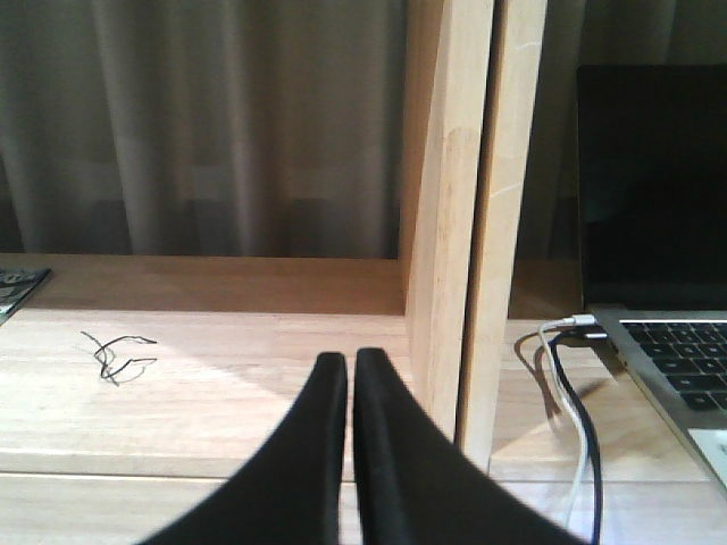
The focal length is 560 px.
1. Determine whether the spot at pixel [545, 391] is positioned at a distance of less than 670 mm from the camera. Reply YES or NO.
YES
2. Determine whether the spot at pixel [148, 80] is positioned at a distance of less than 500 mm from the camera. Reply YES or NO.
NO
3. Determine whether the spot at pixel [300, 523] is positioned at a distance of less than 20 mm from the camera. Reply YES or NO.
NO
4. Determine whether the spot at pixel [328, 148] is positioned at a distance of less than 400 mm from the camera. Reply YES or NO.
NO
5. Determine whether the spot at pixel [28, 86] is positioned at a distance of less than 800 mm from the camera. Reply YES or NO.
YES
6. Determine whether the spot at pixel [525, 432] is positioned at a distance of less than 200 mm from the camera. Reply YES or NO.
NO
